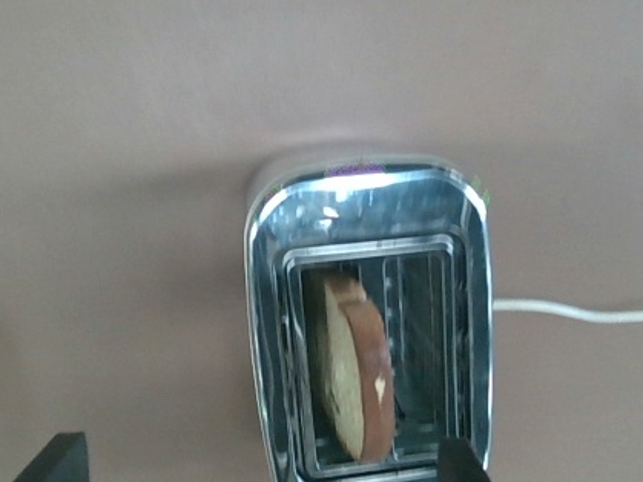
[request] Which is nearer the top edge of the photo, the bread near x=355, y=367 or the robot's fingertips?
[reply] The bread near x=355, y=367
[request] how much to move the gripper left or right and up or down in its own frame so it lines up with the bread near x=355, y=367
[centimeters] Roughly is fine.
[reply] Right by 4 cm / down by 4 cm
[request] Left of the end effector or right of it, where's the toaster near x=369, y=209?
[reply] Right
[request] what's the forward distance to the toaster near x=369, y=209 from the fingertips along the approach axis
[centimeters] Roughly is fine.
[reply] 20 cm
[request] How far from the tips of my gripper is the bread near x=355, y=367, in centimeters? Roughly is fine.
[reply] 18 cm
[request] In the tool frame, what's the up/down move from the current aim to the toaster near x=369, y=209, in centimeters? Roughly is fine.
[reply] Up by 5 cm
